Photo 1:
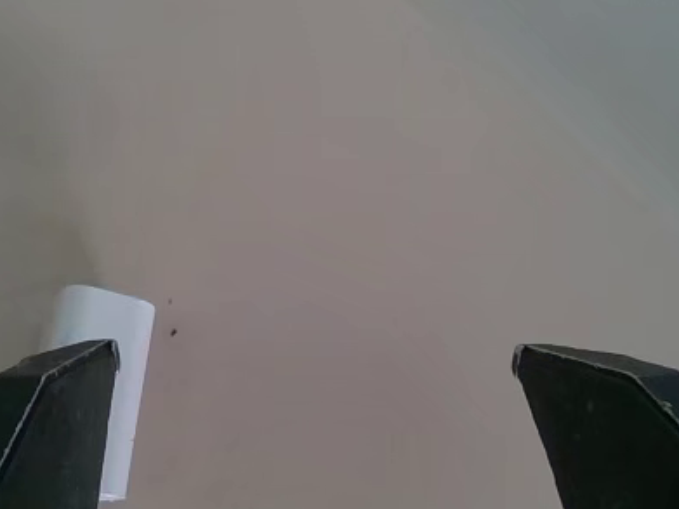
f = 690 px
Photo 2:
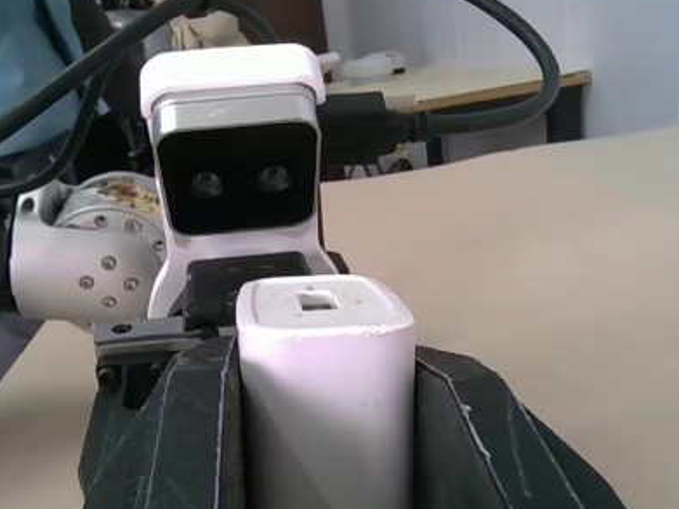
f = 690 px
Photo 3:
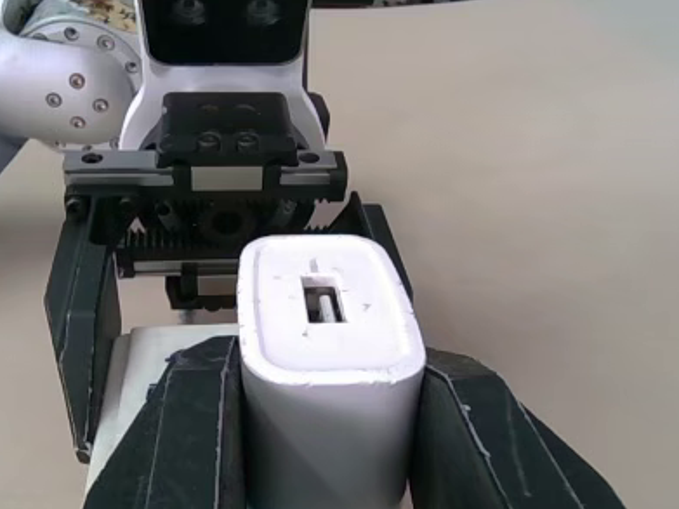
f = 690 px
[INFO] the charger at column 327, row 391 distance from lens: 8 cm.
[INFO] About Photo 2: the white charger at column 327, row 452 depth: 8 cm.
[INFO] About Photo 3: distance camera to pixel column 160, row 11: 17 cm.
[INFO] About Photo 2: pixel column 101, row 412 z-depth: 18 cm.
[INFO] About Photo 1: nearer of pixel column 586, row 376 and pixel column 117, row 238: Pixel column 586, row 376.
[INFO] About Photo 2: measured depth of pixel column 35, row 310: 26 cm.
